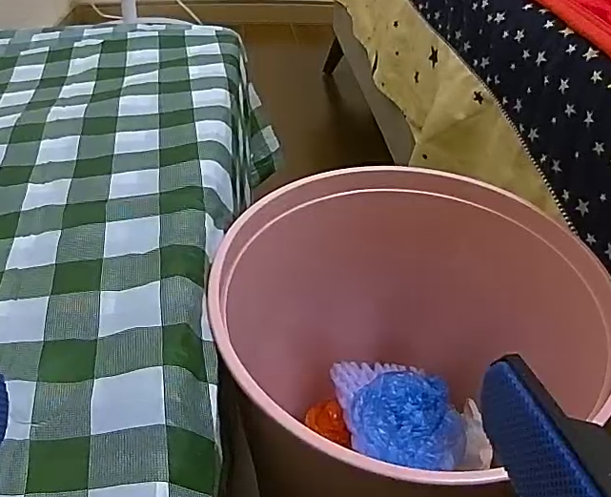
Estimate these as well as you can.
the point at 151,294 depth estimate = 0.291 meters
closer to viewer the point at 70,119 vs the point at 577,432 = the point at 577,432
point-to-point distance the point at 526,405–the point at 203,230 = 0.261 meters
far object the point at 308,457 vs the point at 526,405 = the point at 308,457
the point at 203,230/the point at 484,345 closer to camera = the point at 203,230
